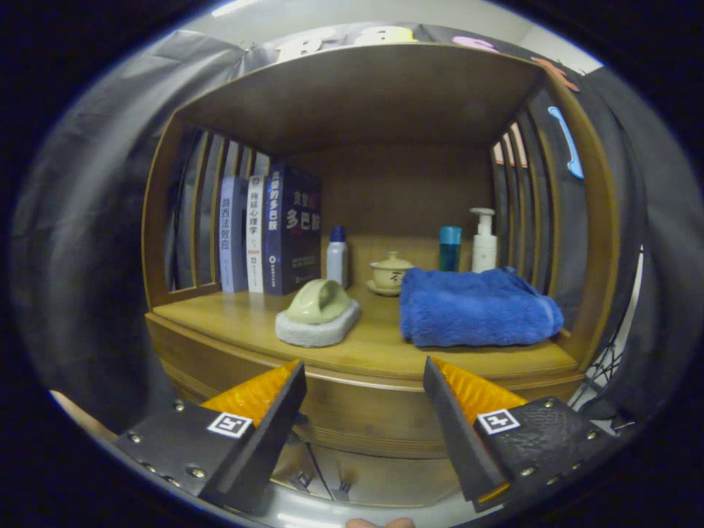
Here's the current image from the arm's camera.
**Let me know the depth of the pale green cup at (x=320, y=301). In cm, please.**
23.9

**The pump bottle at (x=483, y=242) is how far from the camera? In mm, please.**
375

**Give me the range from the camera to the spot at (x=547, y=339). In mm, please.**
184

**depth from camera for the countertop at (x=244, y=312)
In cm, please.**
30.7

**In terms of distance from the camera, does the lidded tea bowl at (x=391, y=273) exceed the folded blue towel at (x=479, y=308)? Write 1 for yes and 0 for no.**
1

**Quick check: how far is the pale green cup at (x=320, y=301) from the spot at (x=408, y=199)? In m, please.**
0.348

